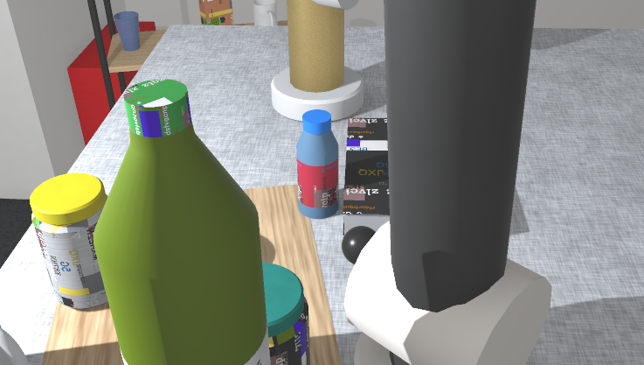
What's the z-distance of the bottle at 181,256 from the camera? approx. 0.331 metres
Compute the depth of the point at 286,338 in camera coordinates. approx. 0.506 metres
What's the distance from my viewpoint to the jar at 71,236? approx. 0.590 metres
